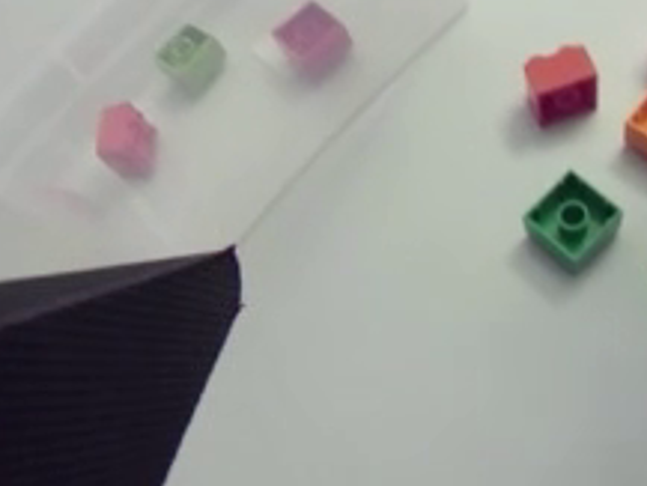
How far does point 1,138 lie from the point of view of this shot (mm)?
about 191 mm

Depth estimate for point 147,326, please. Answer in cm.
about 8.5 cm

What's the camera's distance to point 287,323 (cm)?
about 33.1 cm

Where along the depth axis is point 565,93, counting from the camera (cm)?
about 29.7 cm

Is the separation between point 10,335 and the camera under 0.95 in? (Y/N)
N

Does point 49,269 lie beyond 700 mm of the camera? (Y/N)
N

